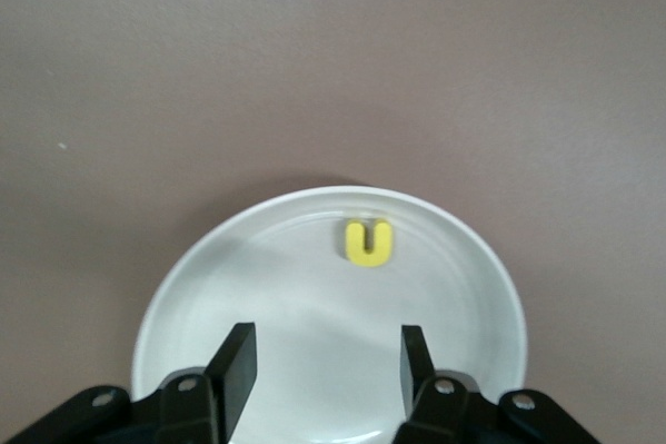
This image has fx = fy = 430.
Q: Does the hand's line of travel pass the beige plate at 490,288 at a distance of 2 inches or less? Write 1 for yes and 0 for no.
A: 0
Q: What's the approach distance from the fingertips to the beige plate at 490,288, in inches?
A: 2.5 inches.
